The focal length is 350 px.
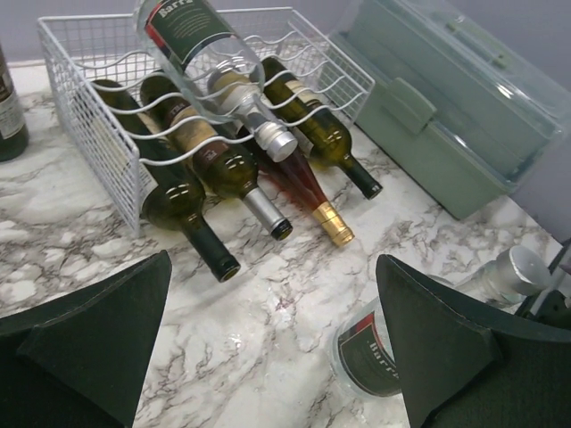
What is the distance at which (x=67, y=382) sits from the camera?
80mm

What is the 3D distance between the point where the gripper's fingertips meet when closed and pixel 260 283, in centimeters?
29.0

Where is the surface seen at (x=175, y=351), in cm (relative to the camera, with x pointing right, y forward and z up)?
(-11.5, 35.5, -13.6)

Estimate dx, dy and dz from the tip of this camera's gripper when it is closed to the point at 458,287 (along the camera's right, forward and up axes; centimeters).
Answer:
(14.1, 12.6, -3.6)

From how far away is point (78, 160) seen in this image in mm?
446

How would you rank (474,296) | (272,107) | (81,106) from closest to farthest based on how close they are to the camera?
(474,296), (81,106), (272,107)

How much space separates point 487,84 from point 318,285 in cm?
39.1

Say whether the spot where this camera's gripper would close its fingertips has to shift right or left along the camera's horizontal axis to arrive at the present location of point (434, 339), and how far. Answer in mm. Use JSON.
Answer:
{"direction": "right", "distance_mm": 45}

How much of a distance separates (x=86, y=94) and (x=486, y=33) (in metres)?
0.648

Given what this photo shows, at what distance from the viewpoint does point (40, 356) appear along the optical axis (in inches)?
2.82

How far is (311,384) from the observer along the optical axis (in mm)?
380

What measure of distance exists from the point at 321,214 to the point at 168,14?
0.297 meters

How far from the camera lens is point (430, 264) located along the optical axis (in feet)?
1.787

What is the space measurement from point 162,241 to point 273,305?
0.505ft

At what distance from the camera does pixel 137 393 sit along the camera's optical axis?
118 millimetres

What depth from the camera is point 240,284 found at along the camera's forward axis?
16.58 inches

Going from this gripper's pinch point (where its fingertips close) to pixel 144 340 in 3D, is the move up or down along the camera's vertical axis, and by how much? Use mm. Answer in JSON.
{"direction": "down", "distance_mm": 24}

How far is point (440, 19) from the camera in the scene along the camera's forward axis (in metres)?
0.586

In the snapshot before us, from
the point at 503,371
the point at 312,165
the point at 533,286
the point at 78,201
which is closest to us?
the point at 503,371

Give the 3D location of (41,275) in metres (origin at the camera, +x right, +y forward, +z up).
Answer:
(-0.253, 0.354, -0.058)

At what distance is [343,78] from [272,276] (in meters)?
0.331

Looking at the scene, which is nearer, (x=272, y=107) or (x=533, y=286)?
(x=533, y=286)

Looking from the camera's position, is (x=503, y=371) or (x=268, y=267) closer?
(x=503, y=371)

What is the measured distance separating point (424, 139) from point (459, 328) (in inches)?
22.54

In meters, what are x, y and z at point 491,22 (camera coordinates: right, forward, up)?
(0.407, 0.694, 0.393)

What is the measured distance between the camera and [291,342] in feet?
1.312

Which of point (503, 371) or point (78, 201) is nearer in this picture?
point (503, 371)
